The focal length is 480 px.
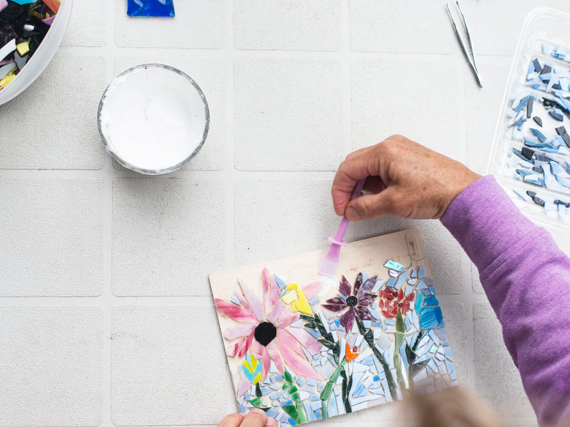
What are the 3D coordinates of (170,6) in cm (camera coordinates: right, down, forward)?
(-16, -29, 66)

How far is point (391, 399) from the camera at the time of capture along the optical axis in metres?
0.65

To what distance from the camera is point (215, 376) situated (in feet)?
2.13

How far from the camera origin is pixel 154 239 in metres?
0.65

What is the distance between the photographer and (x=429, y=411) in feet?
1.23

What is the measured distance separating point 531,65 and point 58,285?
74 centimetres

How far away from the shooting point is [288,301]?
25.7 inches

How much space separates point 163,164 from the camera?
621 millimetres

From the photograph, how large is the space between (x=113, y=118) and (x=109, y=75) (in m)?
0.08

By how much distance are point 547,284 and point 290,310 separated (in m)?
0.32

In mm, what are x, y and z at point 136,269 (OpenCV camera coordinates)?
(-202, 77, 648)

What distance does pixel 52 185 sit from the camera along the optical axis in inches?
25.4

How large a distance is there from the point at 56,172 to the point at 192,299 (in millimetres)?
255

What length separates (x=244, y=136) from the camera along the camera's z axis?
2.17 ft

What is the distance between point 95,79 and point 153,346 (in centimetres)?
38

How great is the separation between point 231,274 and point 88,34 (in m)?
0.39

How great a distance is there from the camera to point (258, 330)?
2.12 ft

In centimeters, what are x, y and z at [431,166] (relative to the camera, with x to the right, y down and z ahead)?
(18, -6, 60)
